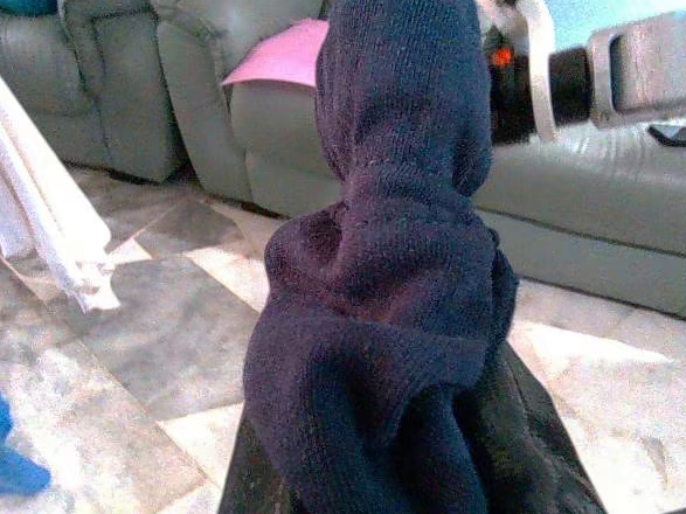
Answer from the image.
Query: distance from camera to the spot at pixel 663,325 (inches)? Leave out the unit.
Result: 45.2
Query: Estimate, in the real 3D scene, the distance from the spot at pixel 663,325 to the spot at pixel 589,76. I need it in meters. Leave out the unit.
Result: 1.115
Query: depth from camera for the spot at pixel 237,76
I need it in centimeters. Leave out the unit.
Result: 95.5
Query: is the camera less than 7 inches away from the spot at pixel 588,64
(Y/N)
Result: N
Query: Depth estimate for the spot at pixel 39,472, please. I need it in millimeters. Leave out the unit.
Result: 742
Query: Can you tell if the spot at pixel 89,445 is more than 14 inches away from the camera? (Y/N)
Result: Y
